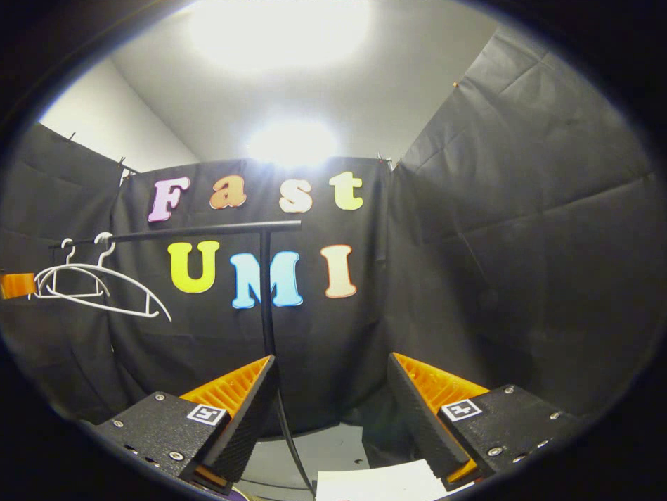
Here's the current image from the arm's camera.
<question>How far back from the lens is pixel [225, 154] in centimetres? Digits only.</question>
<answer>292.2</answer>
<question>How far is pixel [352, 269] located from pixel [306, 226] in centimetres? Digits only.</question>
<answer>35.9</answer>
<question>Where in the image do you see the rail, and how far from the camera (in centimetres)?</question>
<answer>[189, 231], 32.7 cm</answer>
